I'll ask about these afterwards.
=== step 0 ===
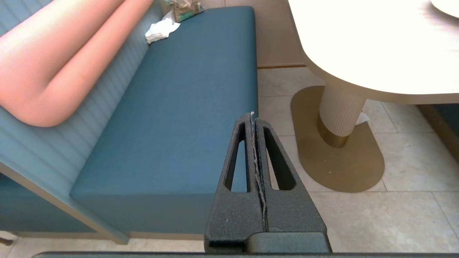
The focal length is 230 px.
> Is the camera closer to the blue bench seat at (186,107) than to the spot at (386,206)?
yes
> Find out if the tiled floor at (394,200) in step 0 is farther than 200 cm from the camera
no
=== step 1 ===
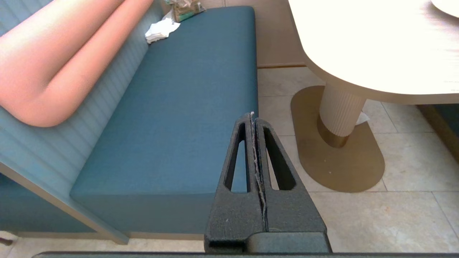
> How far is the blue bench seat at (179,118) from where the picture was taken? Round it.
The distance from the camera to the blue bench seat at (179,118) comes out to 72 cm.
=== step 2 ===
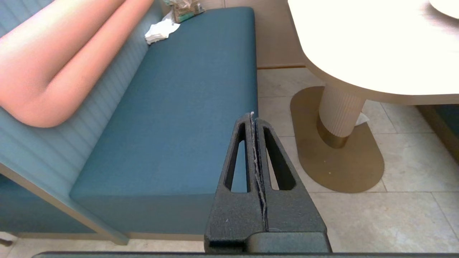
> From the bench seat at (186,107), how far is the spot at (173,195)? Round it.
A string stretched from the bench seat at (186,107) to the spot at (173,195) would measure 30 cm.
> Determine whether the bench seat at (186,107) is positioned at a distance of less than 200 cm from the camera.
yes
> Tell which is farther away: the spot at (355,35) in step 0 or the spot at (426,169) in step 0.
Between the spot at (355,35) in step 0 and the spot at (426,169) in step 0, the object deeper in the scene is the spot at (426,169) in step 0.
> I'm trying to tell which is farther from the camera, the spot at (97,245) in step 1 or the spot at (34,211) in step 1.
Between the spot at (97,245) in step 1 and the spot at (34,211) in step 1, the more distant from the lens is the spot at (97,245) in step 1.
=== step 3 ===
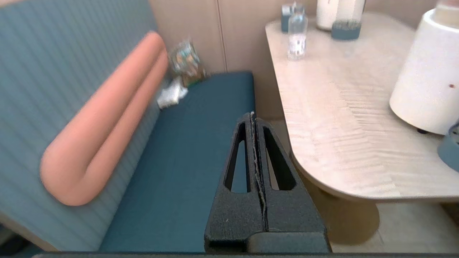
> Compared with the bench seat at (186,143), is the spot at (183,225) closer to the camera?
yes
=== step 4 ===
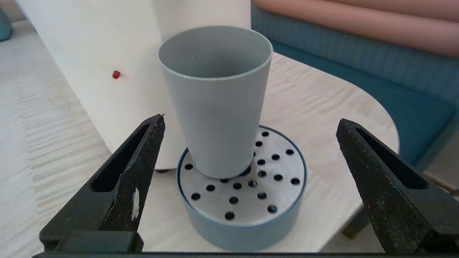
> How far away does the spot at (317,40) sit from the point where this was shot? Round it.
The spot at (317,40) lies at roughly 111 cm from the camera.
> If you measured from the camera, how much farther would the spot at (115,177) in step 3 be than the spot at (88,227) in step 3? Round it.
Subtracting the depth of the spot at (88,227) in step 3 from that of the spot at (115,177) in step 3 gives 15 cm.
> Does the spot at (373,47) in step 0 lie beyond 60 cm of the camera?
no
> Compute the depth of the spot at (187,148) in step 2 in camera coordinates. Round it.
Measured from the camera, the spot at (187,148) in step 2 is 63 cm away.
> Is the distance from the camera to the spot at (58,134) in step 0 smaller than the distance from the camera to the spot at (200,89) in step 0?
yes
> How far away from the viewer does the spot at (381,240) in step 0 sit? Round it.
Judging by eye, the spot at (381,240) in step 0 is 87 cm from the camera.
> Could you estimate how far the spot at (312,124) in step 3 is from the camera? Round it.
In camera coordinates, the spot at (312,124) in step 3 has a depth of 63 cm.
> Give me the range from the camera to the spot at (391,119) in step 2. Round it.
Judging by eye, the spot at (391,119) in step 2 is 125 cm from the camera.
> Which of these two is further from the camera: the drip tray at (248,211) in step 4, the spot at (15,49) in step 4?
Of the drip tray at (248,211) in step 4 and the spot at (15,49) in step 4, the more remote from the camera is the spot at (15,49) in step 4.
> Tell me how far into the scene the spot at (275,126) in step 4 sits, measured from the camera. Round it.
Seen from the camera, the spot at (275,126) in step 4 lies at a depth of 34 cm.
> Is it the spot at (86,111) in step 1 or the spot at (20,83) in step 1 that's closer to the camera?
In the depth comparison of the spot at (86,111) in step 1 and the spot at (20,83) in step 1, the closer one is the spot at (20,83) in step 1.
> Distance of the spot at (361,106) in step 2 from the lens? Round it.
The distance from the camera to the spot at (361,106) in step 2 is 96 cm.
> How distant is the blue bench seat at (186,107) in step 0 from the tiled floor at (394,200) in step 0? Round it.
The Euclidean distance from the tiled floor at (394,200) in step 0 to the blue bench seat at (186,107) in step 0 measures 93 cm.
